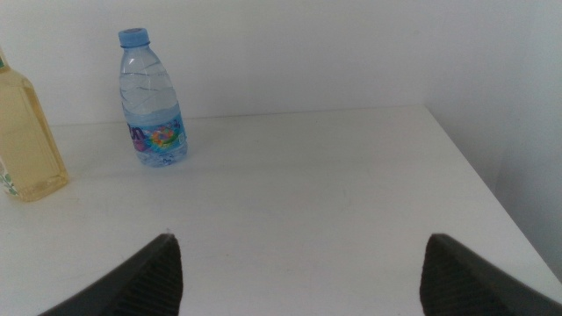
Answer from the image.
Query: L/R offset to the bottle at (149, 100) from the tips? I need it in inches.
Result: Left 6.5 inches
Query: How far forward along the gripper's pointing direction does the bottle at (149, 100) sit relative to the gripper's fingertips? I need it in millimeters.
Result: 368 millimeters
